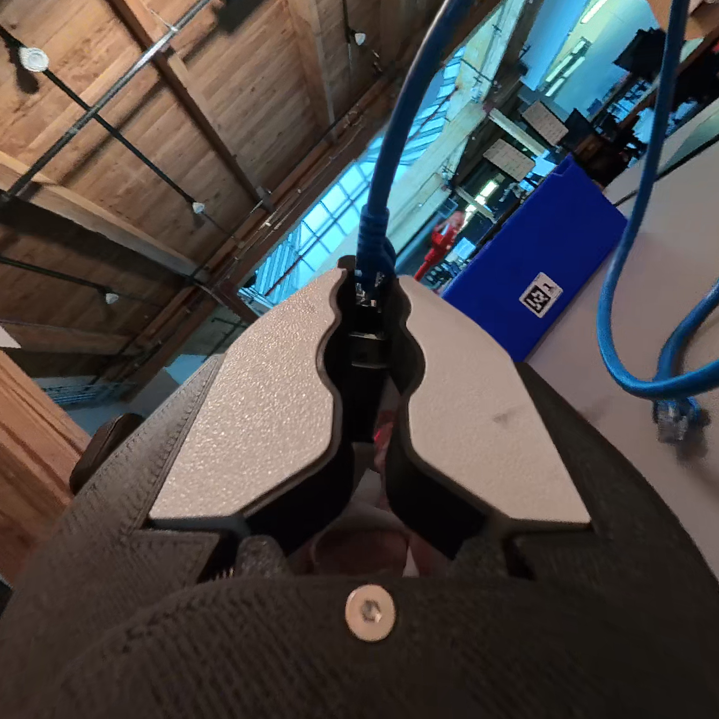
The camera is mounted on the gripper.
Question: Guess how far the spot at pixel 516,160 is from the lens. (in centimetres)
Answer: 279.4cm

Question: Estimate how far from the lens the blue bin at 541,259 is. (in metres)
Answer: 0.435m

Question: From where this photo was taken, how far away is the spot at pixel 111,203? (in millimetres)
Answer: 3664mm

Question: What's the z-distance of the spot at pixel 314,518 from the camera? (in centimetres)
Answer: 7.5cm

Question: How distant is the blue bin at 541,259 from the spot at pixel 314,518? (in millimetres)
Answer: 432mm

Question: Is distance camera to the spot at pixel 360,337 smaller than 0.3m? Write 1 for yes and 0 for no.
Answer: 1

